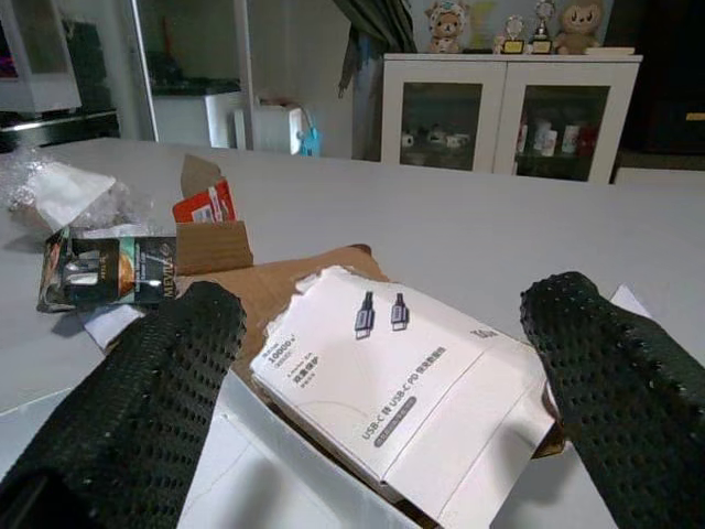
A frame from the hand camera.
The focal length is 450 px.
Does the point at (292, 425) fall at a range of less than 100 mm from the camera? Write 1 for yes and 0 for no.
0
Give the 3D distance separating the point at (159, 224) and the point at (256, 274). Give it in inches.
I get 6.5 in.
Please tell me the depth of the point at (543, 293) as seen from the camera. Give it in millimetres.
The depth is 96 mm.
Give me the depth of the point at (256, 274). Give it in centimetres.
Looks like 26.2 cm.
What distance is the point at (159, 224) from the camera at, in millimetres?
Around 382 mm.
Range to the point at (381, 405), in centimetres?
I'd say 15.8 cm.
